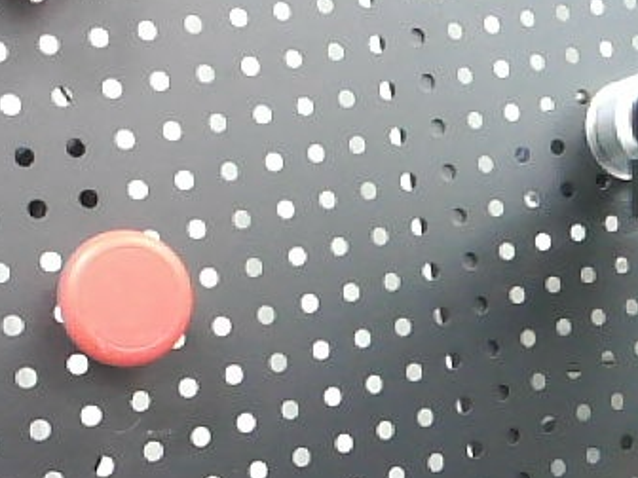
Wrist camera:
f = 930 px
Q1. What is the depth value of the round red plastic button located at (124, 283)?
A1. 26.2 centimeters

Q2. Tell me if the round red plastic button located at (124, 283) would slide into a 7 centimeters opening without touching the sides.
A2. yes

